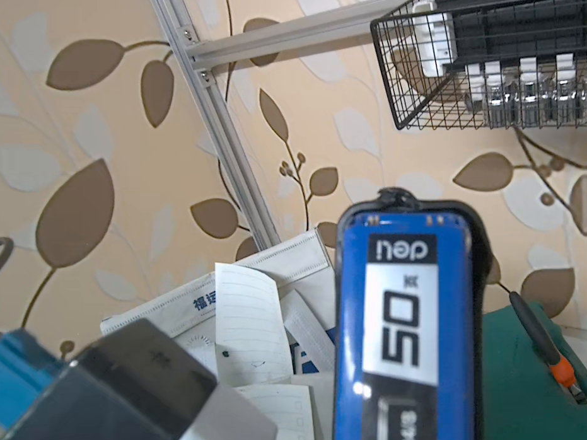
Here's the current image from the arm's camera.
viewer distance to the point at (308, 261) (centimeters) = 38.2
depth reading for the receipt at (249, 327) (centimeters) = 39.0
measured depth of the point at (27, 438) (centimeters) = 10.7
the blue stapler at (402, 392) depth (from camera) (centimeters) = 6.7
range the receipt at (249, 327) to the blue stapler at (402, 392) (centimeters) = 33.3
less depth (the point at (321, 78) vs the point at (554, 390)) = point at (554, 390)
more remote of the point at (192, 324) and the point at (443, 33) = point at (192, 324)
